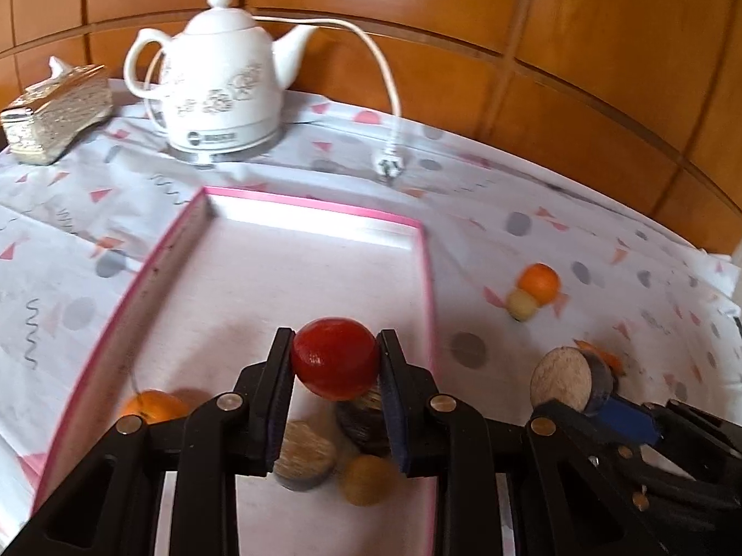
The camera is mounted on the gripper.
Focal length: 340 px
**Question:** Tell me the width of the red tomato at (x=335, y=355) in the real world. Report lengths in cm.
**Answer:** About 2.8 cm.

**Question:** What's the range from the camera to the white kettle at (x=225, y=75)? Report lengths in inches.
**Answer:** Somewhere near 11.8 in.

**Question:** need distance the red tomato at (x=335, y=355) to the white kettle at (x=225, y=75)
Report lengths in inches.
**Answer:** approx 12.1 in

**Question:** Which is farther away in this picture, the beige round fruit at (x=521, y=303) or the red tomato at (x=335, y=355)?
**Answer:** I think the beige round fruit.

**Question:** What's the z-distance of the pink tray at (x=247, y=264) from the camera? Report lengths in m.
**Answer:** 0.250 m or so.

